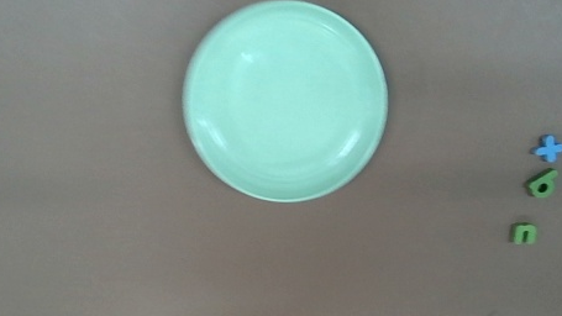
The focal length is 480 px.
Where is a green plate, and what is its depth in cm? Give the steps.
Location: (287, 89)
Edge pixels: (184, 101), (387, 101)
Size in pixels = 387 - 184 = 203 px
Physical size ≈ 20.2 cm
Depth = focal length · physical size / size in pixels = 480 · 20.2 / 203 = 47.8 cm
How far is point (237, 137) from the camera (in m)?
0.512
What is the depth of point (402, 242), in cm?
56.0
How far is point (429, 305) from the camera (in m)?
0.587
